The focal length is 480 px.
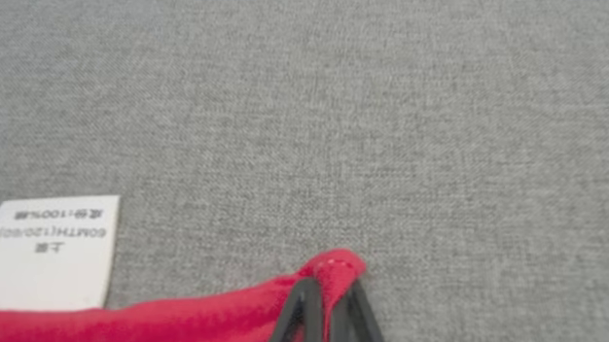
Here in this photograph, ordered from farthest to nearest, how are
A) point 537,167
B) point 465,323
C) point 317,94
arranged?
point 317,94, point 537,167, point 465,323

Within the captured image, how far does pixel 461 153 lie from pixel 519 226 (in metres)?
0.024

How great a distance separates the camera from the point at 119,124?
0.428 feet

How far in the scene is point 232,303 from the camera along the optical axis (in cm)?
9.1

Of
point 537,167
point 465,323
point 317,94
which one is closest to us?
point 465,323

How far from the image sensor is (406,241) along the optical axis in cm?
9.9

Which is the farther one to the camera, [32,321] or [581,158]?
[581,158]

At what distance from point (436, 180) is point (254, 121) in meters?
0.049

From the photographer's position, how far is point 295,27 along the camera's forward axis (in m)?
0.162

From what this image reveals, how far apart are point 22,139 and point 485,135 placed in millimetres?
119

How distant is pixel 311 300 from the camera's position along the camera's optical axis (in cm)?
8.6

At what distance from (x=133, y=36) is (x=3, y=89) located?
4.2 centimetres

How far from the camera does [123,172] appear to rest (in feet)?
0.387

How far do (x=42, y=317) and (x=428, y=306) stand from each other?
75mm

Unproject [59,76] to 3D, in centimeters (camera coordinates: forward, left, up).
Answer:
(14.8, 7.2, 2.7)

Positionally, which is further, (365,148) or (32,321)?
(365,148)

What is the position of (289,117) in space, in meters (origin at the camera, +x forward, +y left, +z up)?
(0.129, 0.004, 0.014)

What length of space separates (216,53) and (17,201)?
7.0cm

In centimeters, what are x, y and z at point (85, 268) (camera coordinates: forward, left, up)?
(9.8, 4.6, -2.0)

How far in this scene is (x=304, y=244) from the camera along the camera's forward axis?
100 millimetres

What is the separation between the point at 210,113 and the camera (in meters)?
0.132

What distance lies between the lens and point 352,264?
0.094m

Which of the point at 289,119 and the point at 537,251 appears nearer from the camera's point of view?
the point at 537,251
